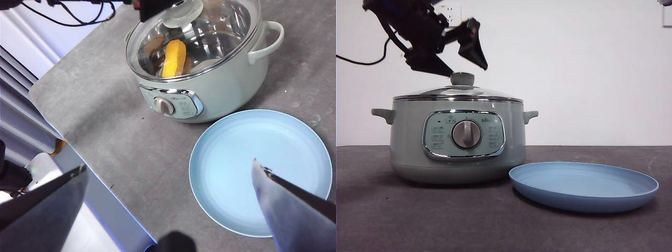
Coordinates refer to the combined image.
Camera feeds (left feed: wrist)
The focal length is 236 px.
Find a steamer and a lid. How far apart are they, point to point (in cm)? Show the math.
Steamer: pixel (210, 78), depth: about 35.0 cm
Lid: pixel (194, 37), depth: about 50.0 cm
Offset in the image plane: about 11.8 cm
Depth offset = 50.0 - 35.0 = 15.0 cm
Total distance = sqrt(offset in the image plane^2 + depth offset^2) = sqrt(11.8^2 + 15.0^2) = 19.1 cm
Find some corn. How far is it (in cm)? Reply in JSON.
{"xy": [173, 58], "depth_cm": 47.0}
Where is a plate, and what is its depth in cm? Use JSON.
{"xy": [231, 167], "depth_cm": 38.4}
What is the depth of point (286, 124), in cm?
37.9
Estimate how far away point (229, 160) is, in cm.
39.1
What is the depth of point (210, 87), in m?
0.36
